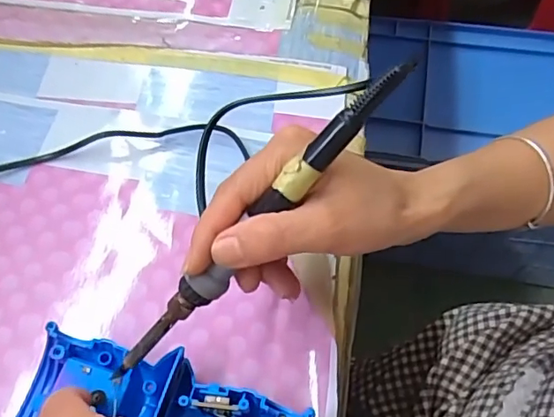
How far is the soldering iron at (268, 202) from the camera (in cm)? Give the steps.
Opposite edges: (410, 60), (118, 378)
Physical size across the view ≈ 20.7 cm
Apparent size = √((410 - 118)² + (378 - 60)²) = 432 px
Focal length ≈ 530 px
Depth = focal length · physical size / apparent size = 530 · 20.7 / 432 = 25.4 cm
